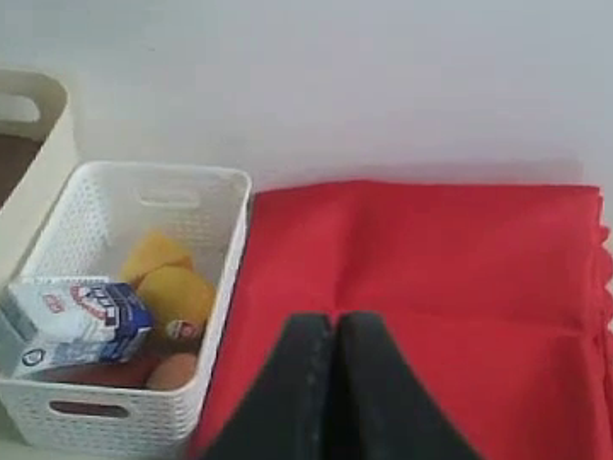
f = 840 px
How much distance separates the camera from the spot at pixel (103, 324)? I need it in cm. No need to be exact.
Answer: 58 centimeters
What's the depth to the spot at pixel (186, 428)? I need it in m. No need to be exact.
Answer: 0.58 meters
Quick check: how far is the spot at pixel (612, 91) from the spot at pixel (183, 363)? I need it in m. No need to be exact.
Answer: 0.39 meters
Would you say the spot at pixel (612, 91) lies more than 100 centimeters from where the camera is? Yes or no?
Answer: no
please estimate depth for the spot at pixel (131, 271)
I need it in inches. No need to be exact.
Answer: 27 inches
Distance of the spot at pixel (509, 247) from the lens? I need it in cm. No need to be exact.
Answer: 67 centimeters
